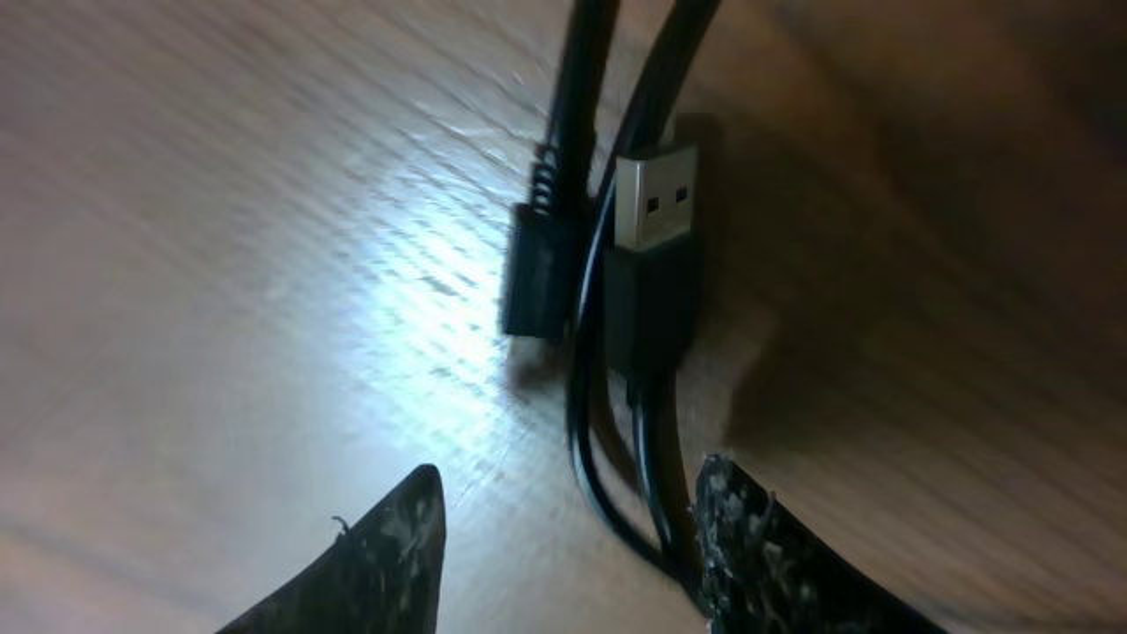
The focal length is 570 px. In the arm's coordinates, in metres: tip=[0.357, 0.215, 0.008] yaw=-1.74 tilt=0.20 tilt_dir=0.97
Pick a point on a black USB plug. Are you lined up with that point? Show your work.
Black USB plug: at (652, 263)
Where the gripper would land: (574, 465)
Offset right in the picture ≈ 0.013 m
Offset up in the picture ≈ 0.044 m
Picture right, in the arm's axes = (cos(yaw), sin(yaw)) = (cos(-1.74), sin(-1.74)) = (-0.168, -0.986)
Picture up, in the arm's axes = (-sin(yaw), cos(yaw)) = (0.986, -0.168)
Move = offset right × picture right + offset up × picture up = 0.013 × (-0.168, -0.986) + 0.044 × (0.986, -0.168) = (0.041, -0.020) m
New position = tip + move = (0.357, 0.215) + (0.041, -0.020) = (0.398, 0.195) m
Length of the move = √(0.041² + (-0.020)²) = 0.046 m
Lined up (within 0.02 m)? 0.046 ≥ 0.02, so no
